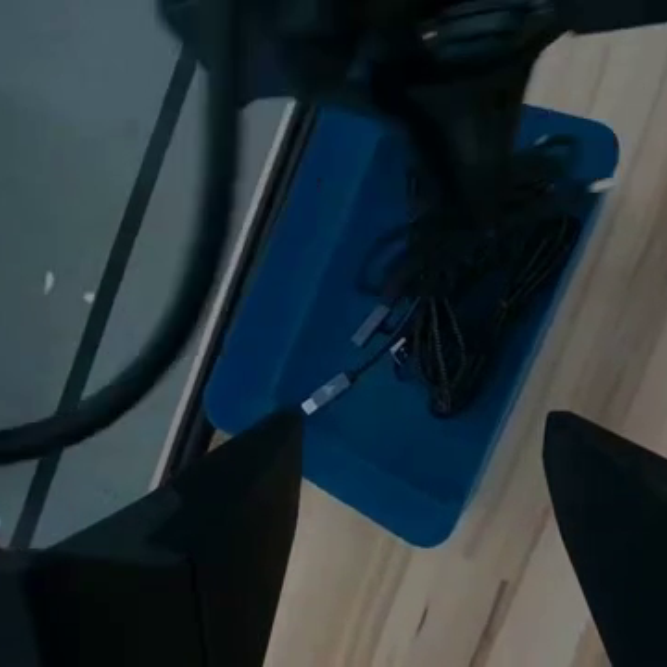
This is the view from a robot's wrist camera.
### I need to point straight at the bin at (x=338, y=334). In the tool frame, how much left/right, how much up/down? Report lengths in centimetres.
4.2 centimetres left, 9.2 centimetres down

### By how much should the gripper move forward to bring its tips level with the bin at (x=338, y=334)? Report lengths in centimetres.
around 32.0 centimetres

